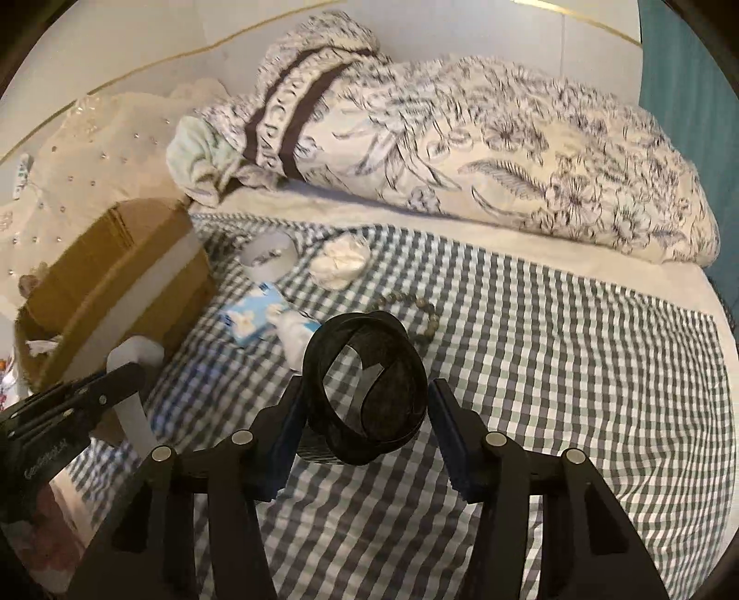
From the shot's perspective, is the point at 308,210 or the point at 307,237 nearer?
the point at 307,237

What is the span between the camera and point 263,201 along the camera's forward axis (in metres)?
0.545

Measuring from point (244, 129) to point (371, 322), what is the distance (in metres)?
0.505

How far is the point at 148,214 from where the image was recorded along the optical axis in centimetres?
29.4

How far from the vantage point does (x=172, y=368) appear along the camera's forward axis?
0.279 meters

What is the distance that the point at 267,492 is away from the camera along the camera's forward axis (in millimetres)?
62

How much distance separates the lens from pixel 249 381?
0.265m

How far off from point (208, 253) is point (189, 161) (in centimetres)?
30.8

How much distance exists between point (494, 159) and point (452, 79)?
20.9 centimetres

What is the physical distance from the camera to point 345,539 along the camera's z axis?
6.47 inches

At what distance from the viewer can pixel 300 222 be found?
0.450m

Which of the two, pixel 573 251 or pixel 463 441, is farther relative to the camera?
pixel 573 251

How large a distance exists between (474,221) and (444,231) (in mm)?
58

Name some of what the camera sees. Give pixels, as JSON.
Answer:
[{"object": "black tape roll", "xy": [369, 392]}]

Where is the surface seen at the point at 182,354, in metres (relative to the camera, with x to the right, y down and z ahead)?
(-0.230, 0.055, 0.292)

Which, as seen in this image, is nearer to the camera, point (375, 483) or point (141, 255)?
point (375, 483)

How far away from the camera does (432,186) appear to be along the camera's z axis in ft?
1.244

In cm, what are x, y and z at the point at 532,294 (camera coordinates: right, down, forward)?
(19.8, -1.9, 30.8)
